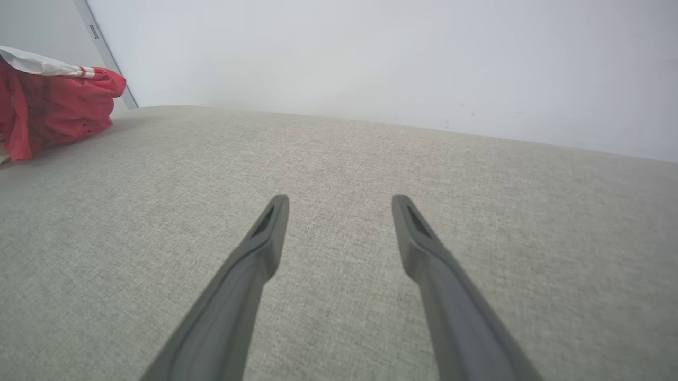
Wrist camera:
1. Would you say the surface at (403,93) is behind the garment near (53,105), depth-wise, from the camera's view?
yes
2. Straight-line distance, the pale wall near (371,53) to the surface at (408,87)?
approximately 8.7 centimetres
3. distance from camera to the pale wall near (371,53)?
approximately 45.2 centimetres
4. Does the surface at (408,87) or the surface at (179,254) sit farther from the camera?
the surface at (408,87)
